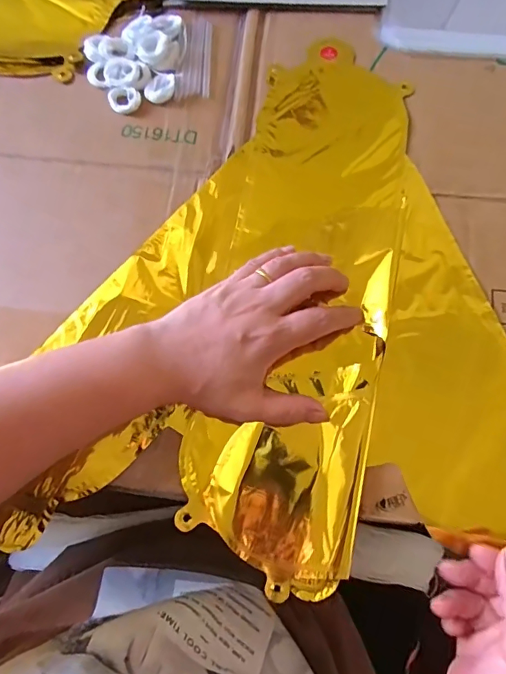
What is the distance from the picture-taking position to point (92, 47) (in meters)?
0.40

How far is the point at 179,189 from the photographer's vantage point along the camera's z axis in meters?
0.37

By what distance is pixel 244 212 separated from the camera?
36.5cm

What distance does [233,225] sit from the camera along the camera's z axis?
0.36 m

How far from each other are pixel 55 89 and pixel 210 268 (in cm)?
22.3

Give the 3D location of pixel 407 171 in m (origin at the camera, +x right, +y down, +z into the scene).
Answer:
(0.124, -0.134, 0.369)

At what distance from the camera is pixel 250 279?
319 mm

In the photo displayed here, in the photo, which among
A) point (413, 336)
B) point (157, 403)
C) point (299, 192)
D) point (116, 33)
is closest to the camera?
point (157, 403)

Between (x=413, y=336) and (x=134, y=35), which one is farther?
(x=134, y=35)

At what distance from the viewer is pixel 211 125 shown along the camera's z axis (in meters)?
0.39

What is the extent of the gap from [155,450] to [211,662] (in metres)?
0.14

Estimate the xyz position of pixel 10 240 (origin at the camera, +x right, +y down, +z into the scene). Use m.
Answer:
(-0.192, -0.077, 0.363)

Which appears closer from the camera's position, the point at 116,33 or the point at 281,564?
the point at 281,564

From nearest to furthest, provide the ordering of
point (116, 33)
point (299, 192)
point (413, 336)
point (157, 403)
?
point (157, 403) → point (413, 336) → point (299, 192) → point (116, 33)

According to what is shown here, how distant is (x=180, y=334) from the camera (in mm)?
297

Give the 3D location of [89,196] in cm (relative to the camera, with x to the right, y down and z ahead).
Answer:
(-13.5, -11.5, 37.7)

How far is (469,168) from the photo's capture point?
37.2 centimetres

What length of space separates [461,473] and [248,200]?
257mm

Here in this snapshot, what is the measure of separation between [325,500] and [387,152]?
0.905ft

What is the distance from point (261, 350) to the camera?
11.66 inches

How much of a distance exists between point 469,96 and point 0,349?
0.44 metres

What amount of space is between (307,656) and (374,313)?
0.872 ft
